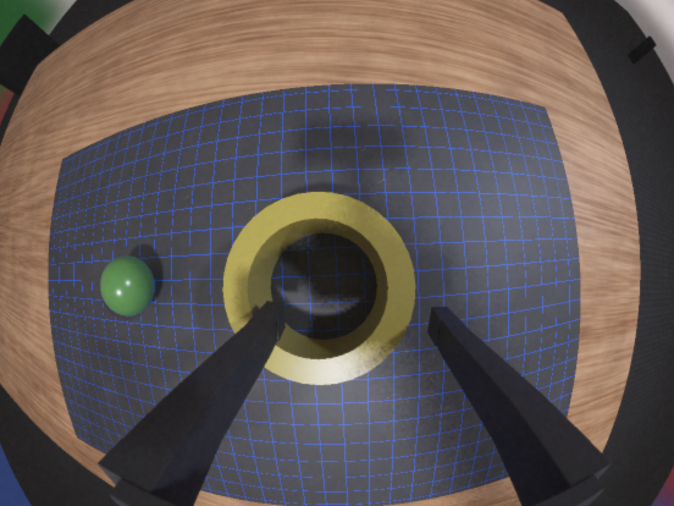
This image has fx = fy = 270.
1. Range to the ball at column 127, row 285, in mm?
151 millimetres
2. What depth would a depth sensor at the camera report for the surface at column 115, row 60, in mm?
226 millimetres
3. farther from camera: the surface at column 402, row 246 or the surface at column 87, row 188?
the surface at column 87, row 188
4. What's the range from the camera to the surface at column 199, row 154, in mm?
200 millimetres
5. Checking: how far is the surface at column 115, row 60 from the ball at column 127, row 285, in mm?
363 millimetres
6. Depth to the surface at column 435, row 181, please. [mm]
192 millimetres
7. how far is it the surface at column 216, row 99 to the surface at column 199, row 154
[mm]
60 millimetres
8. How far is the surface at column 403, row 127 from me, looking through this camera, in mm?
197 millimetres
